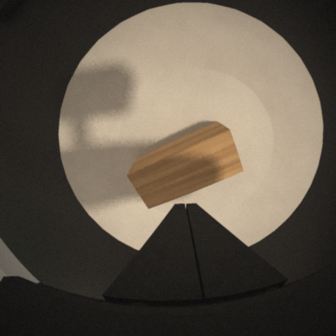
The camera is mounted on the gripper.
| depth of the plate @ (183, 94) | 5.4 inches. |
| less depth (the point at (57, 205) vs the point at (300, 106)) | The point at (300, 106). |
| the block @ (185, 165) depth | 4.8 inches. |
| the point at (166, 116) camera distance | 5.7 inches. |
| the point at (68, 23) z-depth | 4.3 inches. |
| 3D distance between the block @ (185, 165) and the plate @ (183, 94) | 2.5 inches. |
| the point at (243, 106) distance to camera | 5.4 inches. |
| the point at (296, 77) z distance from camera | 4.3 inches. |
